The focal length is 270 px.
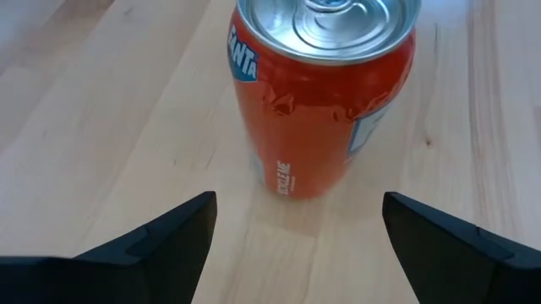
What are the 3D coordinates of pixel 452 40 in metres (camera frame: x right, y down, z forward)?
(0.156, -0.099, 0.235)

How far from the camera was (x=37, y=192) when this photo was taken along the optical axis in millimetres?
183

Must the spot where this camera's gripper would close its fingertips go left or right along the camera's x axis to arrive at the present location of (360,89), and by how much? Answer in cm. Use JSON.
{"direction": "right", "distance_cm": 2.0}

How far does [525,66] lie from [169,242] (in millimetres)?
296

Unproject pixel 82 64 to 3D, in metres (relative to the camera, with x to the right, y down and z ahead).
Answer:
(-0.161, -0.077, 0.229)

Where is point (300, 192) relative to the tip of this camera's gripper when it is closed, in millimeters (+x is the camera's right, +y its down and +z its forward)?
(6, 3, 53)

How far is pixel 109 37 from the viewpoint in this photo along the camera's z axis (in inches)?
9.50

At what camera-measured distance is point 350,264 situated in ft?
0.534

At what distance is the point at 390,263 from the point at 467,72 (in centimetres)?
17.0

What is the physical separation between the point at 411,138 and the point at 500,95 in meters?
0.087

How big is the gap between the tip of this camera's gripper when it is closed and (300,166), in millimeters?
27

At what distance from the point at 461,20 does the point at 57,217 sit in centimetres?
35.8

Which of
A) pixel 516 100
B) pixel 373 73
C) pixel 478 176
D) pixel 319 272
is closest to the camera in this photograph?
pixel 373 73

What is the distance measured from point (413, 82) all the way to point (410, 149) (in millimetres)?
62

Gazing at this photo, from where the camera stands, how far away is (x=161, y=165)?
19.1cm

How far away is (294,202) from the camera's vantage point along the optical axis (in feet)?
0.587

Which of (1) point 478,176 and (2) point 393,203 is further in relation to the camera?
(1) point 478,176

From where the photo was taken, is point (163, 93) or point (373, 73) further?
point (163, 93)

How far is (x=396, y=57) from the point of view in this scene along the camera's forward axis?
0.093 metres

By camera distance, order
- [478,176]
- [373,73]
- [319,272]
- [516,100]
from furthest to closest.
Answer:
[516,100], [478,176], [319,272], [373,73]

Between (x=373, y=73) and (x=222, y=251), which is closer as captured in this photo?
(x=373, y=73)

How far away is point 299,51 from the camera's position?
8.8cm

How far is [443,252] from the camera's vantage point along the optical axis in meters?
0.073

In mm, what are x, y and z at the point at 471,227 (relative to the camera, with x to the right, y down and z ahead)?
(54, 20, 74)

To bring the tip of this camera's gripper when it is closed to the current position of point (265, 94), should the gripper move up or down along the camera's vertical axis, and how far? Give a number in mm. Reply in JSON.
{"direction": "up", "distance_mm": 41}

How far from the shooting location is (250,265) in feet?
0.536

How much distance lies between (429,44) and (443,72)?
0.031 meters
